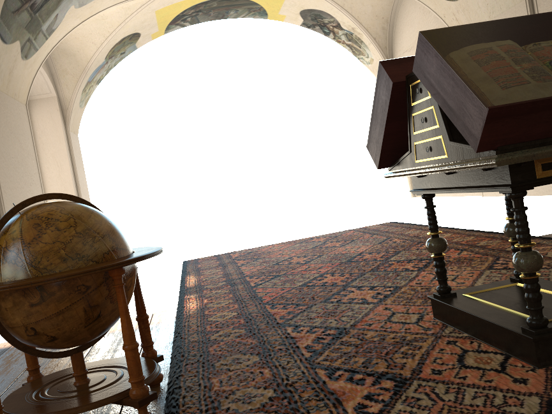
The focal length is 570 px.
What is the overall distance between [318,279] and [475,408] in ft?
13.9

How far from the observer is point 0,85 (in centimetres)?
1158

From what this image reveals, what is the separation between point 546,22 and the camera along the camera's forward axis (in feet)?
10.9

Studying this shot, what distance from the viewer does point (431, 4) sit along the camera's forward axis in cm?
1500

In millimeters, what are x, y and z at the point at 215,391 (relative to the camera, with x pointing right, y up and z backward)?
(-384, -1168, -3569)

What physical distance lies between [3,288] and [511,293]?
10.8 feet

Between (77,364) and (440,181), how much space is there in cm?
264

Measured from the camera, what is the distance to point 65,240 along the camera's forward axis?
313 cm

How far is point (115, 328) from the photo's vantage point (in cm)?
621

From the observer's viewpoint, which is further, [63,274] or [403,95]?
[403,95]

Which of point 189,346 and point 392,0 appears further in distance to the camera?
point 392,0

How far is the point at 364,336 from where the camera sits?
422cm

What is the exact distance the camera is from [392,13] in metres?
18.7

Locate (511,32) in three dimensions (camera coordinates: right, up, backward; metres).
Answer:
(1.33, 0.99, -3.24)

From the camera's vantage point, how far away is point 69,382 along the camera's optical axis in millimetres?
3557

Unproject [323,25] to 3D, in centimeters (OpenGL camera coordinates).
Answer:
(169, 641, -2009)

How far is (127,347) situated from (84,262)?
53cm

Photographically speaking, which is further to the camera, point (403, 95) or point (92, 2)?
point (92, 2)

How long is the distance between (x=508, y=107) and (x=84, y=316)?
2.49 m

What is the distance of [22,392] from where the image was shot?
3.51 m

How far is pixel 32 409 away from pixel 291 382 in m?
1.51

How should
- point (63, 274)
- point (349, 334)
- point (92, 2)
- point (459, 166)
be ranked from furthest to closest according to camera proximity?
point (92, 2) → point (349, 334) → point (459, 166) → point (63, 274)

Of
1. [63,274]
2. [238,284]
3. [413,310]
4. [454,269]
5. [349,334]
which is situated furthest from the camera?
[238,284]
